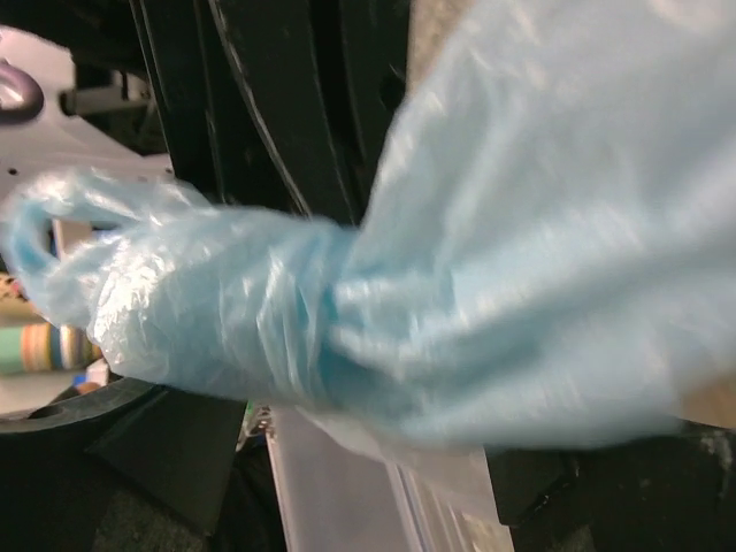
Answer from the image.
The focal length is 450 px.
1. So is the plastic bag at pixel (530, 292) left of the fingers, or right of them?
right
